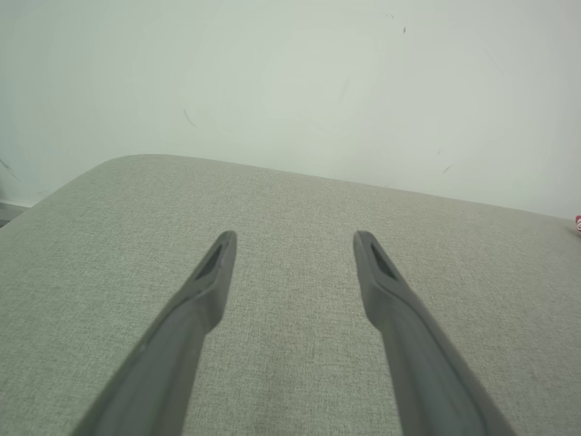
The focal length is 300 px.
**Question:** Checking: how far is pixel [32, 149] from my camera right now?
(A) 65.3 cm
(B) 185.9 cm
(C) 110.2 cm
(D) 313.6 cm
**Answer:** A

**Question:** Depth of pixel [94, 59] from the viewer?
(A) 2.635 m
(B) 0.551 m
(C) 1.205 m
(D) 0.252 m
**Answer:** B

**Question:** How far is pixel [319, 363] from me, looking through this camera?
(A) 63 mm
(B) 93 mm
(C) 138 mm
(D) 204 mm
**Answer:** D

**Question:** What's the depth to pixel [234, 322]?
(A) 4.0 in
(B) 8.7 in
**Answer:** B

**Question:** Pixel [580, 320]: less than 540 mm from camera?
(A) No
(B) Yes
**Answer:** B

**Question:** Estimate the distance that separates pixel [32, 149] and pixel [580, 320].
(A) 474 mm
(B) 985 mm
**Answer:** B

